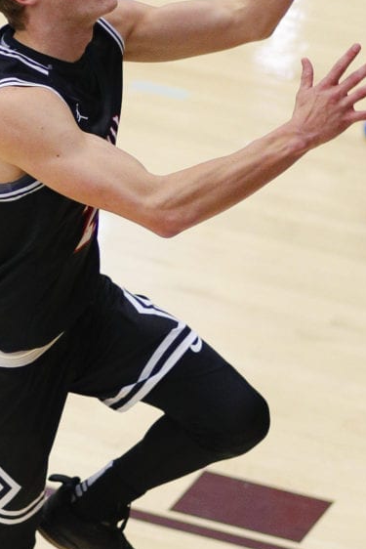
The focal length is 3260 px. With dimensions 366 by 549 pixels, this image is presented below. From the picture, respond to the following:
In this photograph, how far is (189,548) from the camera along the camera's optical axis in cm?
852

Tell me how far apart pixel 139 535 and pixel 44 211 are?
2.09 m

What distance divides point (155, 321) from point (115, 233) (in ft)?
12.5

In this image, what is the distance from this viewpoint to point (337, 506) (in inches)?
349

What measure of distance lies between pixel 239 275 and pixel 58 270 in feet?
13.5

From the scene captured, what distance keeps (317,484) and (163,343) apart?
68.7 inches

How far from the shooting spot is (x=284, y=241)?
11409mm

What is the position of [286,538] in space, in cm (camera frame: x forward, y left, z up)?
(861, -27, -70)

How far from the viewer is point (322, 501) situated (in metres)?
8.90

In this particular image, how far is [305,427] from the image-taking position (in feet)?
31.2

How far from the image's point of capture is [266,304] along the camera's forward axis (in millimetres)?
10691

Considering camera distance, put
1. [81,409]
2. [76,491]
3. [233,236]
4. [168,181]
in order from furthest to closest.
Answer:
[233,236] > [81,409] > [76,491] > [168,181]

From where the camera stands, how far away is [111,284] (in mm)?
7566

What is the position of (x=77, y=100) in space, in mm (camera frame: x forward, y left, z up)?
(6773, 219, 362)

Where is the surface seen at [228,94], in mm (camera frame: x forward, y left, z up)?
(13198, -186, 730)

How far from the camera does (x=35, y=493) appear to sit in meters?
7.02

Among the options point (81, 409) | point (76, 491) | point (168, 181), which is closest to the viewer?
point (168, 181)

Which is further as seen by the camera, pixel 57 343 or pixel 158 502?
pixel 158 502

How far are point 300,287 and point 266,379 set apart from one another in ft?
3.38

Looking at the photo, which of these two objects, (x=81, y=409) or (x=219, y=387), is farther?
(x=81, y=409)

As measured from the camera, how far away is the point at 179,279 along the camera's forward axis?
1088 cm

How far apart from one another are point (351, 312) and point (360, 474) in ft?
5.26
